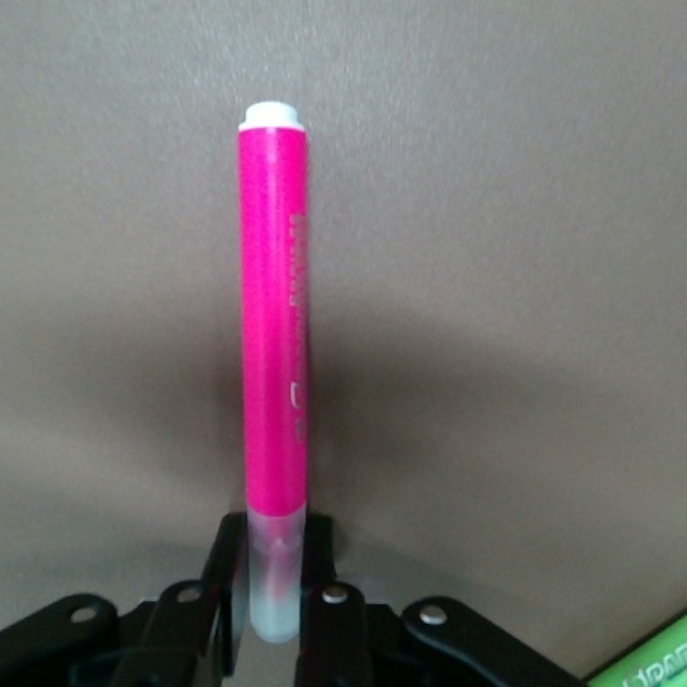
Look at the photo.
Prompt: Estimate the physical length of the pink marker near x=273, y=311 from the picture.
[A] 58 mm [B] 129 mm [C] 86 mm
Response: B

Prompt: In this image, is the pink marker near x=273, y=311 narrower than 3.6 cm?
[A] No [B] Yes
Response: B

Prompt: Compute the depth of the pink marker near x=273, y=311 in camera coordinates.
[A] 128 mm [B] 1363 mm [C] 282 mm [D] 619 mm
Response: A

